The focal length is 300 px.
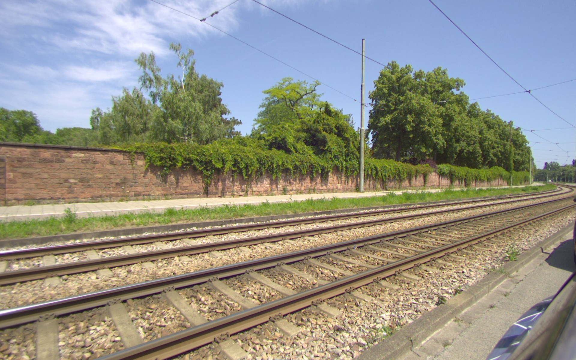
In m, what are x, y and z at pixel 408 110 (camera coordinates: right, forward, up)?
(15.02, 35.95, 7.71)

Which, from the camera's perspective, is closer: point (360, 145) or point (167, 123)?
point (360, 145)

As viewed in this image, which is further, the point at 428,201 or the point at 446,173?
the point at 446,173

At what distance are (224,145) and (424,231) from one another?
1115 cm

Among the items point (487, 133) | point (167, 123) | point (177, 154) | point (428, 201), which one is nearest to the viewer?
point (177, 154)

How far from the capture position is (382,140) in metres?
43.7

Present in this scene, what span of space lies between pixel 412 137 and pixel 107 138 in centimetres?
5214

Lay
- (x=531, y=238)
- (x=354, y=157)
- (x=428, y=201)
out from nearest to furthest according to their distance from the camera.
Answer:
(x=531, y=238) < (x=428, y=201) < (x=354, y=157)

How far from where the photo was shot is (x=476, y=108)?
2070 inches

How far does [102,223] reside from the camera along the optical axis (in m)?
7.16

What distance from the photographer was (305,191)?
1967 centimetres

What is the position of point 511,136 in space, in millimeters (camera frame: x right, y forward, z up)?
(53189, 69747, 9128)

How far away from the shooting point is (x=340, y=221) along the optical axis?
10624mm

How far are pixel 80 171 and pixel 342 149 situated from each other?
51.9 ft

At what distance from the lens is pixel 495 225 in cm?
1004

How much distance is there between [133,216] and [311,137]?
49.7 feet

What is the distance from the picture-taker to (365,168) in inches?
942

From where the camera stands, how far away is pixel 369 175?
2466 cm

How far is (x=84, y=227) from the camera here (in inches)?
272

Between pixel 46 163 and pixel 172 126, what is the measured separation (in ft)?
56.8

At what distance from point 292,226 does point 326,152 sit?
12.1 m

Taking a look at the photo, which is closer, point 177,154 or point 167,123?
point 177,154

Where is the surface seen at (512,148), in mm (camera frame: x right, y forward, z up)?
(46627, 60753, 5493)
